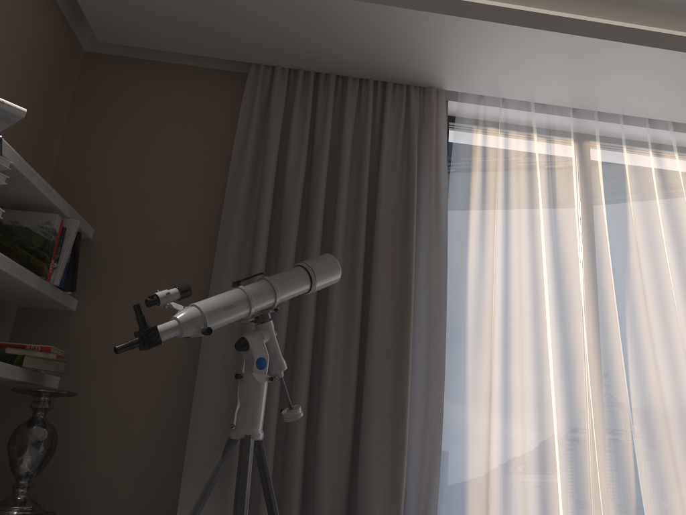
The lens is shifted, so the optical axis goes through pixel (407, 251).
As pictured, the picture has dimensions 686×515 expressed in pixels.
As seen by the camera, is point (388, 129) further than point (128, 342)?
Yes

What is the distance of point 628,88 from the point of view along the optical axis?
2968mm

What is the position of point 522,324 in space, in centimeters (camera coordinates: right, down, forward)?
(54, 34, 277)

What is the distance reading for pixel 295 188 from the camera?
8.88 feet

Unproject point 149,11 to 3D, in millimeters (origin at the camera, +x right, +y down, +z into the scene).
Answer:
(-1140, -1060, 2599)

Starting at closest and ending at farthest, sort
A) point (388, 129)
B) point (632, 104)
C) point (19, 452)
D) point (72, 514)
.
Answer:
point (19, 452), point (72, 514), point (388, 129), point (632, 104)

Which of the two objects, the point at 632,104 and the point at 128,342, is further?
the point at 632,104

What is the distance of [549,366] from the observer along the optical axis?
268 centimetres

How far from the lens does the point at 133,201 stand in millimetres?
2710

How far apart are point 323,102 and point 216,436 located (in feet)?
5.31

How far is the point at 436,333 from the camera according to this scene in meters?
2.62

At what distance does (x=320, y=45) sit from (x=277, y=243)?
95cm

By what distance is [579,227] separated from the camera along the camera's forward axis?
9.98 ft

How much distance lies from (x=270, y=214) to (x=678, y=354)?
6.71 feet

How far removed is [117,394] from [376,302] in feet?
3.75

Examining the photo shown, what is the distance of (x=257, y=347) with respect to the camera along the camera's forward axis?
188 cm

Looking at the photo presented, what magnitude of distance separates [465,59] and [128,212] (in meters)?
1.72

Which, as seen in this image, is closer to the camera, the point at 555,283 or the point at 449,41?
the point at 449,41

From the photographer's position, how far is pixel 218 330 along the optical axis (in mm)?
2492

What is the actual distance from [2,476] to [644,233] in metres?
3.07

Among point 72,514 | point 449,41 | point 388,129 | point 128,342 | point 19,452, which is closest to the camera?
point 128,342

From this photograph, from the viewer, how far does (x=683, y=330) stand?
116 inches

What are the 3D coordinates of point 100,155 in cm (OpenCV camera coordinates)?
(-144, -45, 275)
